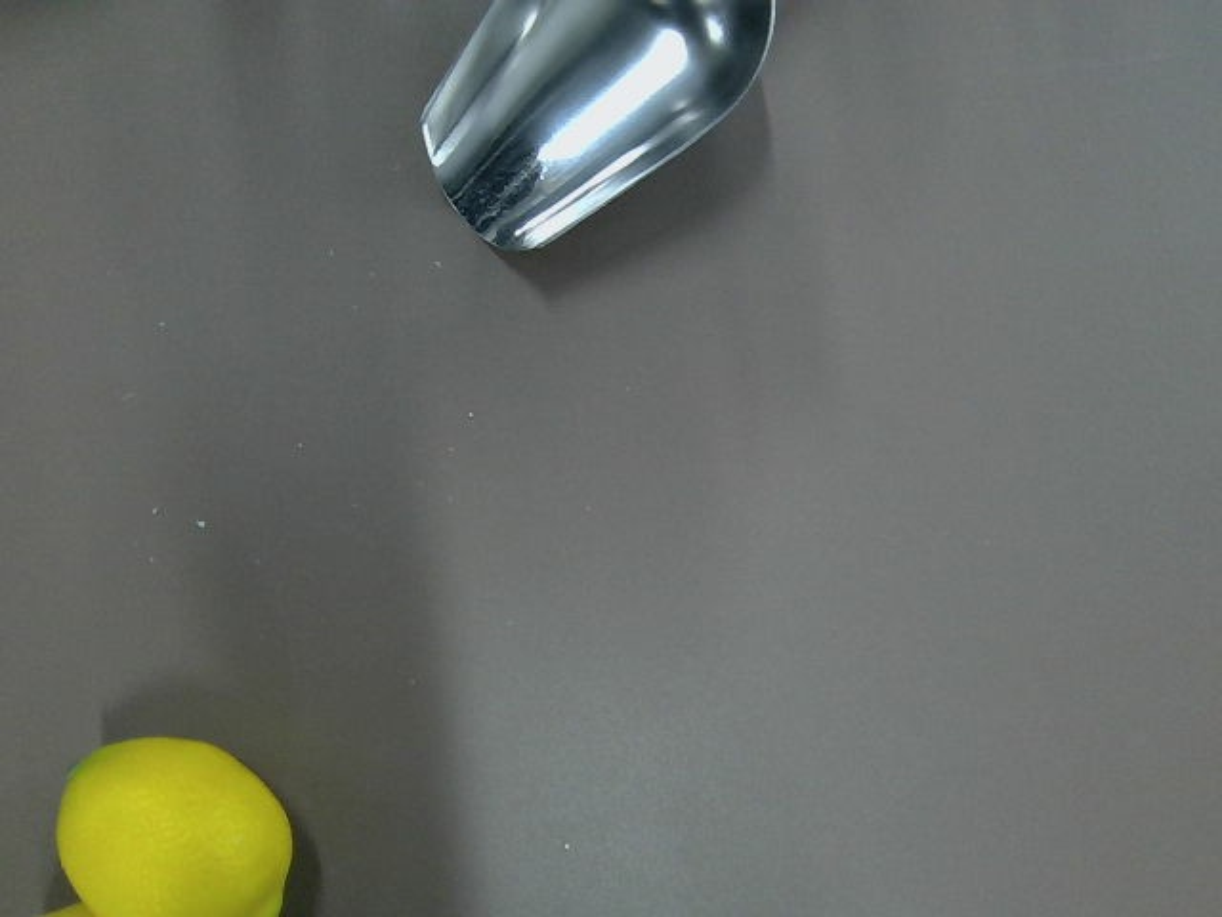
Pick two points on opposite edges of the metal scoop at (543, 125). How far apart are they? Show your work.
Actual span ≈ 11.3 cm
Endpoints: (421, 125), (715, 125)
Span in pixels = 715 - 421 = 294 px
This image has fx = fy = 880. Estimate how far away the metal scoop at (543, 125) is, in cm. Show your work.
Distance from the camera = focal length × actual span / span in pixels = 880 × 11.3 / 294 = 33.8 cm
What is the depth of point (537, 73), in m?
0.334
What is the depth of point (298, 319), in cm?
35.6
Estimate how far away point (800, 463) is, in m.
0.356
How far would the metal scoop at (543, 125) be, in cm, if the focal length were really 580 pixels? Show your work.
Distance from the camera = focal length × actual span / span in pixels = 580 × 11.3 / 294 = 22.3 cm
